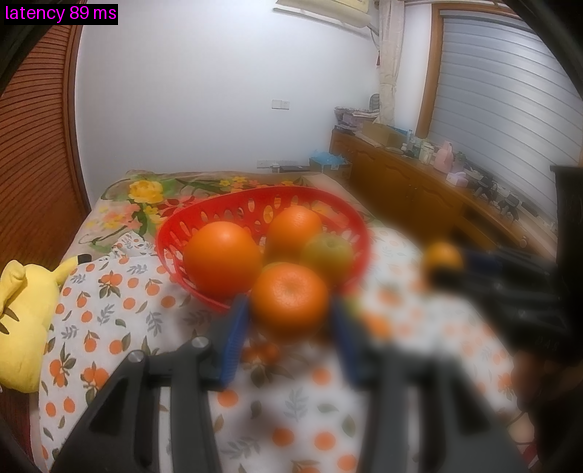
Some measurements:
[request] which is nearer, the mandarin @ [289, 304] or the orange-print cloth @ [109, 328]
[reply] the mandarin
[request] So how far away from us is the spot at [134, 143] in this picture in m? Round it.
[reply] about 1.5 m
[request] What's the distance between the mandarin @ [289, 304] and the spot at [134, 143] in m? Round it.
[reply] about 2.2 m
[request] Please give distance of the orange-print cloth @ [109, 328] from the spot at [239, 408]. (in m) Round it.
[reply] about 0.2 m
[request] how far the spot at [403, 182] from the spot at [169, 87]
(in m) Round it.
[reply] about 2.0 m
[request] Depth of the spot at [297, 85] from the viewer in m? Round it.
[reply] about 1.7 m
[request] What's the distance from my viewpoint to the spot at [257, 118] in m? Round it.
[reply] about 1.8 m
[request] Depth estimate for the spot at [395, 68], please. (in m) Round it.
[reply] about 1.4 m
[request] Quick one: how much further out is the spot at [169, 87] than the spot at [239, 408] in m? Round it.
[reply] about 1.2 m
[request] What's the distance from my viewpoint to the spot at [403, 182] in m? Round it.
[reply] about 1.4 m
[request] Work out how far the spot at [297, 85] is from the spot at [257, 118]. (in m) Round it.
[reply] about 0.5 m
